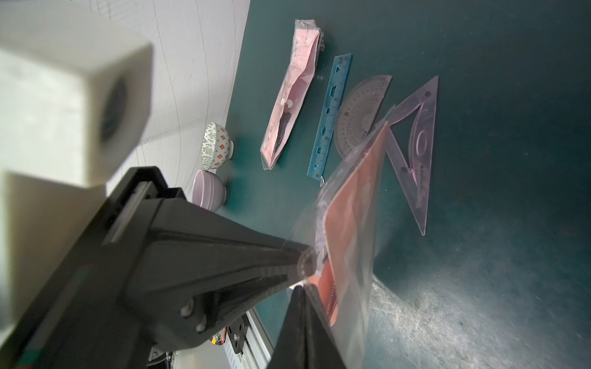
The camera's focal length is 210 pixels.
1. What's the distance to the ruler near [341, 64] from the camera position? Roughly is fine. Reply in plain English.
The distance between the lens and the ruler near [341, 64] is 11 in.
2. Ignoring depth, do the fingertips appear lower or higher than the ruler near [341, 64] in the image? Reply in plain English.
The fingertips are lower in the image.
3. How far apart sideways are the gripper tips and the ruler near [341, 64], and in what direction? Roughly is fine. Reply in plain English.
The left/right gap between the gripper fingers and the ruler near [341, 64] measures 2 in to the right.
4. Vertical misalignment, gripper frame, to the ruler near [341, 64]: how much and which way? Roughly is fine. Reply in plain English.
The end-effector-frame vertical offset from the gripper line to the ruler near [341, 64] comes out to 4 in up.
